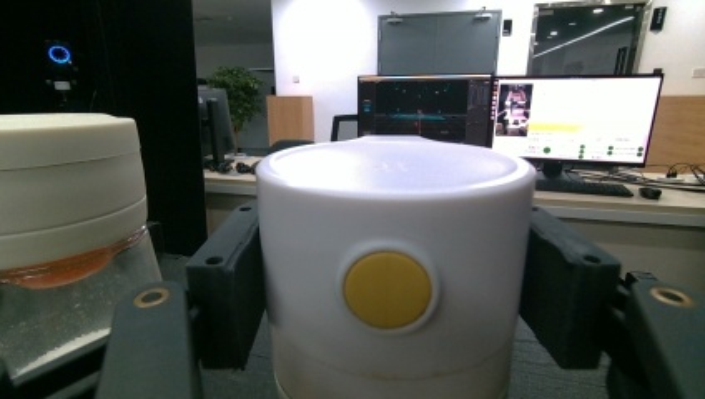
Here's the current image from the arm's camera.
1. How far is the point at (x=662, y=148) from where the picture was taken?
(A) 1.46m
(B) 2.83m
B
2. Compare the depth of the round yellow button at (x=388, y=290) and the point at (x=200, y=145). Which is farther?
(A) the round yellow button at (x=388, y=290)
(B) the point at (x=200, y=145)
B
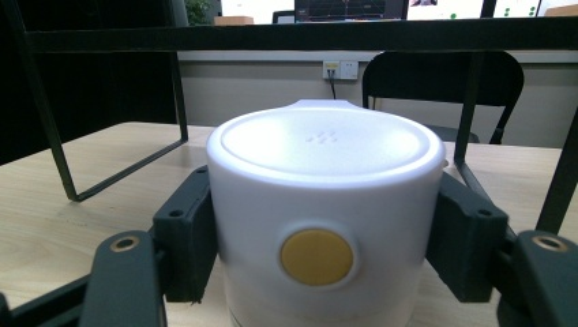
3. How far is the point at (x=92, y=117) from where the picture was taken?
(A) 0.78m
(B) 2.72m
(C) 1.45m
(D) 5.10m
C
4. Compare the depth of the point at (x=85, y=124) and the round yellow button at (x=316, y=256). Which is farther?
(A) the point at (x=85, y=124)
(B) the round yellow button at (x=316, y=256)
A
